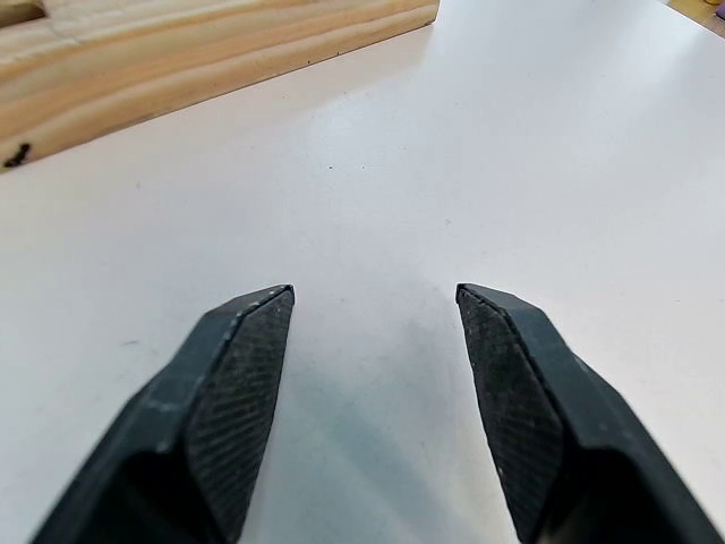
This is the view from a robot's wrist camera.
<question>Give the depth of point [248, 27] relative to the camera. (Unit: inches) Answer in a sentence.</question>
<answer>Along the camera's viewing axis, point [248, 27] is 6.0 in out.</answer>
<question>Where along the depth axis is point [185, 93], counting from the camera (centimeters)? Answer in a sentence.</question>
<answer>The camera sees point [185, 93] at a depth of 15.3 cm.</answer>
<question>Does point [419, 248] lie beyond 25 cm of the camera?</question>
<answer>No.</answer>
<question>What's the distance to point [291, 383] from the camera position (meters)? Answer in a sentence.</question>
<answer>The camera sees point [291, 383] at a depth of 0.097 m.</answer>
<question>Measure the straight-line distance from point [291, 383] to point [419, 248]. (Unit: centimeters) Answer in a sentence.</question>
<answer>The distance from point [291, 383] to point [419, 248] is 6.7 cm.</answer>
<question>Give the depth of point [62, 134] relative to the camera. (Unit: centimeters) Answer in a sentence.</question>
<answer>Relative to the camera, point [62, 134] sits at a depth of 13.0 cm.</answer>
